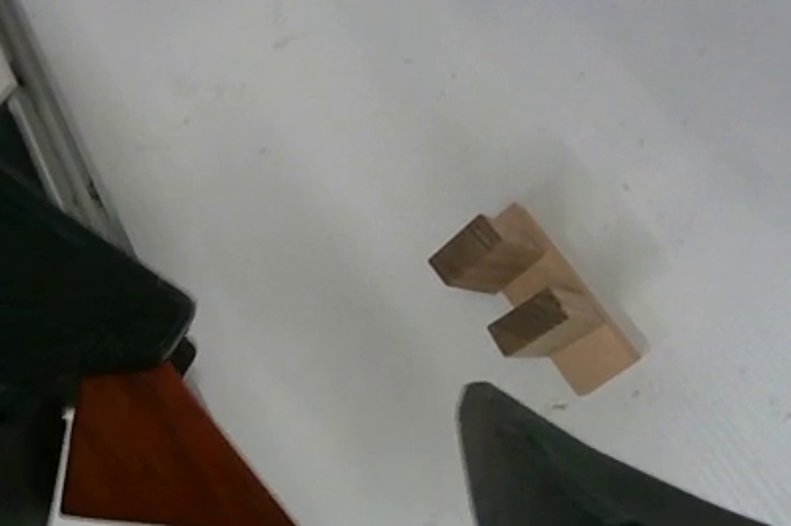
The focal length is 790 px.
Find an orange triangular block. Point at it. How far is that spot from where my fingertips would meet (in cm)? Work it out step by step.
Where the fingertips would meet: at (261, 402), depth: about 14.9 cm
Orange triangular block: at (150, 455), depth: about 13.4 cm
Forward = object depth - fingertip depth = 13.4 - 14.9 = -1.5 cm
Right of the fingertips: about -1.8 cm
Down from the fingertips: about 0.7 cm
Total distance = sqrt(forward^2 + right^2 + down^2) = sqrt((-1.5)^2 + (-1.8)^2 + 0.7^2) = 2.4 cm
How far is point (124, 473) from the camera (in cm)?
13.3
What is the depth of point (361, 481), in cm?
41.9
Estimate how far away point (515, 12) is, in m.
0.39
